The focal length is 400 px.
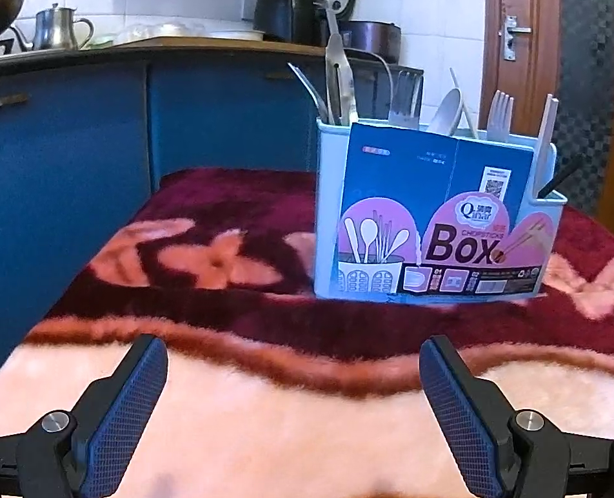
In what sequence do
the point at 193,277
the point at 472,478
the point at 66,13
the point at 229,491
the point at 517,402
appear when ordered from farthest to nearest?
the point at 66,13
the point at 193,277
the point at 517,402
the point at 229,491
the point at 472,478

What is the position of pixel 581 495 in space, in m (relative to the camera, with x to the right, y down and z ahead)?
(0.122, 0.111, 0.120)

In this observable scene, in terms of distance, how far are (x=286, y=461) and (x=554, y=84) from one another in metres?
1.549

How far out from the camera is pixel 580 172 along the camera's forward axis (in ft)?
4.094

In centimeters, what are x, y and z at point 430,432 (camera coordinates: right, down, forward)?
(5.8, 8.6, 16.6)

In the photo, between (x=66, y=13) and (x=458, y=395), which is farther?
(x=66, y=13)

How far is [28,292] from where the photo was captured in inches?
18.90

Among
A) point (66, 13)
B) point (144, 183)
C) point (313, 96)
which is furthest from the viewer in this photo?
point (66, 13)

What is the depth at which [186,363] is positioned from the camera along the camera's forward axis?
0.203 m

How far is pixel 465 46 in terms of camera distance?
52.54 inches

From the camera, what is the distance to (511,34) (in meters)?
1.192

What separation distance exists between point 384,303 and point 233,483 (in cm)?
16.2

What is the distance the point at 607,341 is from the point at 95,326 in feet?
1.137

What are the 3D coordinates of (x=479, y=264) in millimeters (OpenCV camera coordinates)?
(119, 11, 258)

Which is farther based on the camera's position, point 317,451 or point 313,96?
point 313,96

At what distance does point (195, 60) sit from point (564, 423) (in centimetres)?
70.5

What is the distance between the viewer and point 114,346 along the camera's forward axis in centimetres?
20.9

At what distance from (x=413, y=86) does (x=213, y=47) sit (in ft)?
3.670

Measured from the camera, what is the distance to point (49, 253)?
0.500 m

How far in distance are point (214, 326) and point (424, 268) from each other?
0.140 metres

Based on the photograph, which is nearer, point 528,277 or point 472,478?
point 472,478

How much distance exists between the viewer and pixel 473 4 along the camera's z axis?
4.080 ft

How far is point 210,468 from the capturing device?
0.146m
